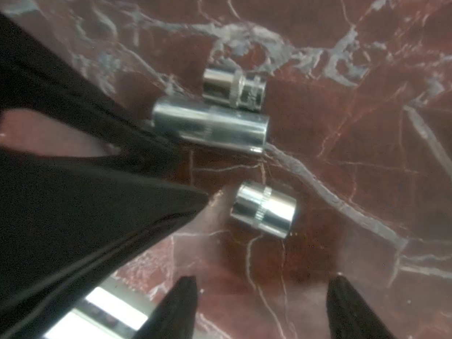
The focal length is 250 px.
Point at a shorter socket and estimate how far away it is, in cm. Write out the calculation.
Position in the image: (264, 208)
Edge pixels: (235, 197), (293, 219)
Apparent size = √((293 − 235)² + (219 − 197)²) = 62 px
Actual size ≈ 2.5 cm
Depth = focal length × actual size / apparent size = 250 × 2.5 / 62 = 10.1 cm
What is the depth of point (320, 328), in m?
0.122
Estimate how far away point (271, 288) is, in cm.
12.2
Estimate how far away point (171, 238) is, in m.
0.123
